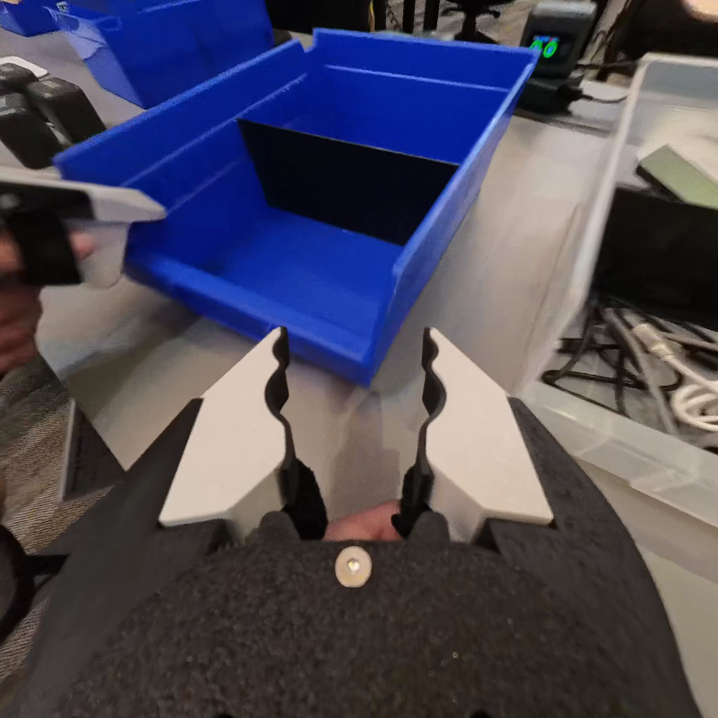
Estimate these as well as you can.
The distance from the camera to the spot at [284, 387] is 10.7 cm.
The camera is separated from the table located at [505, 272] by 25.3 cm.
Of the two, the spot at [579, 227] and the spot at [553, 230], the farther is the spot at [553, 230].
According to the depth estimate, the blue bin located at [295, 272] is 25.9 cm from the camera.
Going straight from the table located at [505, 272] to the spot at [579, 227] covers 8.9 cm.
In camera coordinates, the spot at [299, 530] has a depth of 15.5 cm.
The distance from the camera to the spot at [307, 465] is 17.5 cm.
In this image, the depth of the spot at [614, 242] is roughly 19.9 cm.
